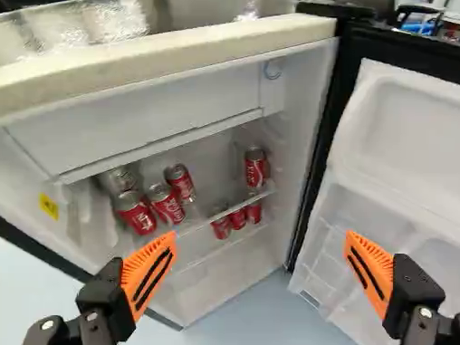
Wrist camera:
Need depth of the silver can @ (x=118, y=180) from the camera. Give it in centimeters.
46.0 cm.
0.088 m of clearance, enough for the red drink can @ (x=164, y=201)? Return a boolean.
True
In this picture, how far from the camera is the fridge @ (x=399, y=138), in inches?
11.3 in.
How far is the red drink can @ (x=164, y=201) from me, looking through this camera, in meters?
0.463 m.
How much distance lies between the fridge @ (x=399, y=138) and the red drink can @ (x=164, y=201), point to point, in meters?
0.441 m.
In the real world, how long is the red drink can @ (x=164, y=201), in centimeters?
10.5 cm.
